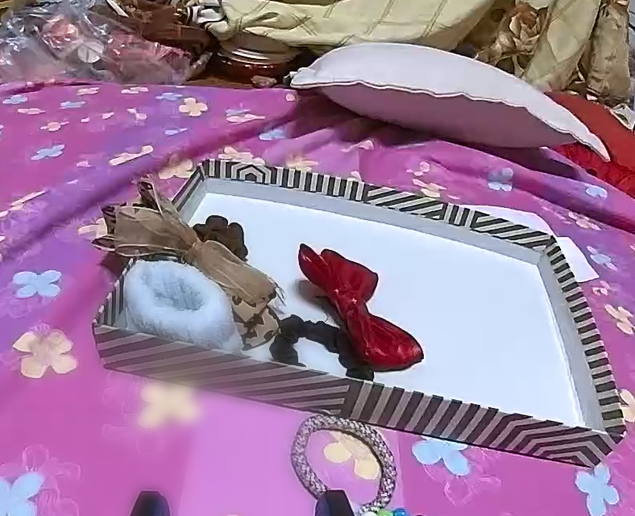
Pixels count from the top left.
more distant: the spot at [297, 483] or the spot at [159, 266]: the spot at [159, 266]
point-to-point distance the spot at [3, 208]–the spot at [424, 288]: 394mm
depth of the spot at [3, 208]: 415mm
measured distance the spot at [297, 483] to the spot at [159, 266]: 156mm
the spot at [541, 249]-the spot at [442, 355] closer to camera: the spot at [442, 355]
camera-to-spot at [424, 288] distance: 388mm
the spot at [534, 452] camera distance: 270mm
